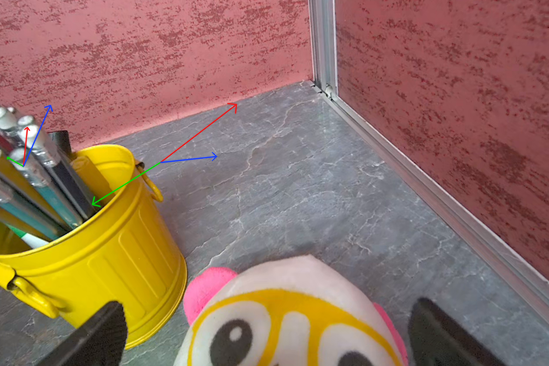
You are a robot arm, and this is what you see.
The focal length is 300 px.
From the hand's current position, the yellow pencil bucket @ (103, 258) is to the left.
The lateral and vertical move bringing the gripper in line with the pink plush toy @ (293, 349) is 1 centimetre right and 4 centimetres down.
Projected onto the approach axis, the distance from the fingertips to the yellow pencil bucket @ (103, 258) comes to 7 centimetres.
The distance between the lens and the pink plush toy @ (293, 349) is 13 centimetres.
